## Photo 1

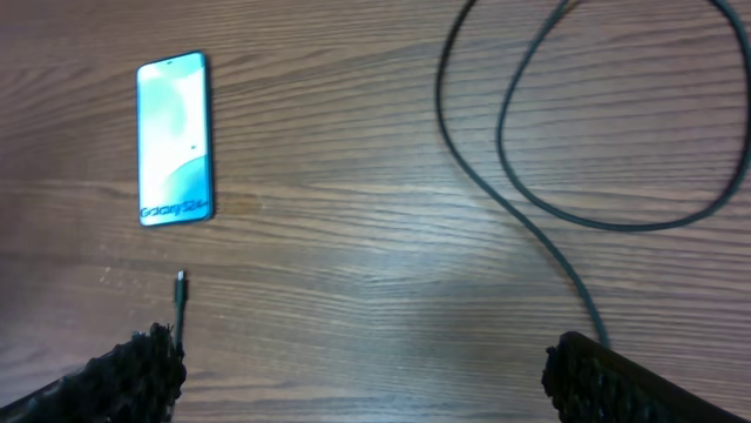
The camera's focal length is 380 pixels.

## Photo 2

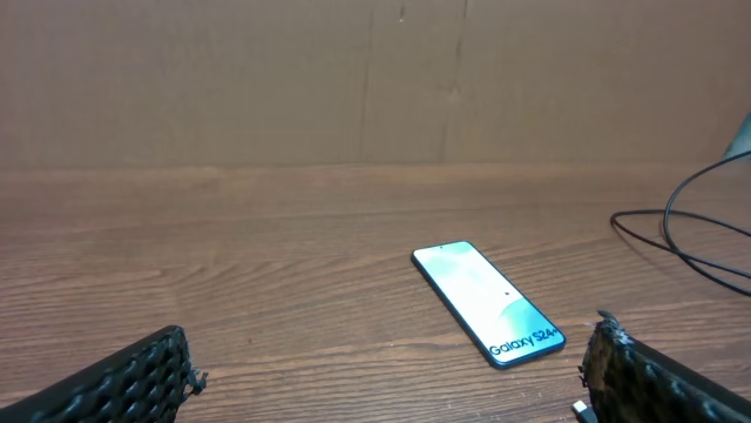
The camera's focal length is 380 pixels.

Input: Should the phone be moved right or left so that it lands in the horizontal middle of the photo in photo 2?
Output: left
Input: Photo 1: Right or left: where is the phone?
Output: left
